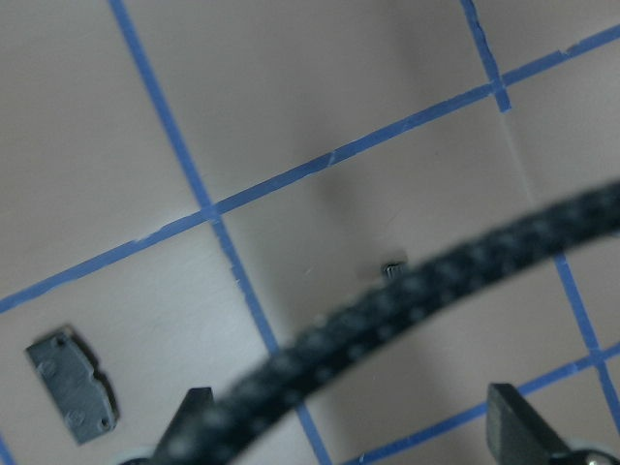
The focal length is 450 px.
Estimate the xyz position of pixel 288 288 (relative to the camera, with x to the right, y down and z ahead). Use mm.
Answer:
(-20, 43, 359)

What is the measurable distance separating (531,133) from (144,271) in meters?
0.32

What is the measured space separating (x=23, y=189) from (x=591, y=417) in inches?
19.54

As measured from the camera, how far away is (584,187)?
35.5 cm

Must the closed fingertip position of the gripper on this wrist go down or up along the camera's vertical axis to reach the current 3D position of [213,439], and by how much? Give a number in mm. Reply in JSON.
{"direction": "up", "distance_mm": 19}

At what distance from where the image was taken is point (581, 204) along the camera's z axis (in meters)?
0.10

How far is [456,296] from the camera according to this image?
9.0cm

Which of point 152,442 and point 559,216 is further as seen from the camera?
point 152,442

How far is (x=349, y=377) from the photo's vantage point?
14.52 inches

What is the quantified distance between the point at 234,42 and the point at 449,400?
332mm

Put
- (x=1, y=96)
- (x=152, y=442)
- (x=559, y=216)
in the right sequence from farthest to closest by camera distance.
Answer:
(x=152, y=442)
(x=1, y=96)
(x=559, y=216)

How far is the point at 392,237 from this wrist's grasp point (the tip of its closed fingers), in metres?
0.21

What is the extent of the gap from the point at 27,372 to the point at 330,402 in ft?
0.81

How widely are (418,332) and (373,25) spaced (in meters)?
0.24

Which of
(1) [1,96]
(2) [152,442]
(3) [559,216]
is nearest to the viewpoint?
(3) [559,216]

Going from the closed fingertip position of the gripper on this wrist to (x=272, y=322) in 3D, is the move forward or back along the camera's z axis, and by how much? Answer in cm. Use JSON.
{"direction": "forward", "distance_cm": 20.2}

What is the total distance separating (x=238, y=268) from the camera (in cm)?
35.7

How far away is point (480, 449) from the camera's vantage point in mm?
377

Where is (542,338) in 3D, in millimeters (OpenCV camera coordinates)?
(188, 86, 368)

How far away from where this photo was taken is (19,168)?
1.133ft

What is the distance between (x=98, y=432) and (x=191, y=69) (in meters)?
0.30

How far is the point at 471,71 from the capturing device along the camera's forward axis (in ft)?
1.13

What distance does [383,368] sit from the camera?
0.37 metres

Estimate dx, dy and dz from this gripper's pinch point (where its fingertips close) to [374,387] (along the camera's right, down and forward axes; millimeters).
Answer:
(38, 68, 210)

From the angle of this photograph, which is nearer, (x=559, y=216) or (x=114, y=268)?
(x=559, y=216)

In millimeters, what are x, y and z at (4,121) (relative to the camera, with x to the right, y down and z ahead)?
(-235, -86, 341)
